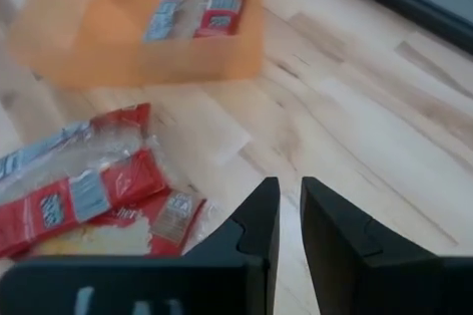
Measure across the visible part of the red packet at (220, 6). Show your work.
Real span ≈ 4.1 cm
Edges: (208, 2), (240, 13)
Span in the image = sqrt((240 - 208)^2 + (13 - 2)^2) = 34 px
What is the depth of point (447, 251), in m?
0.25
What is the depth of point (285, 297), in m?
0.24
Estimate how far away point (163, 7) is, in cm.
38.7
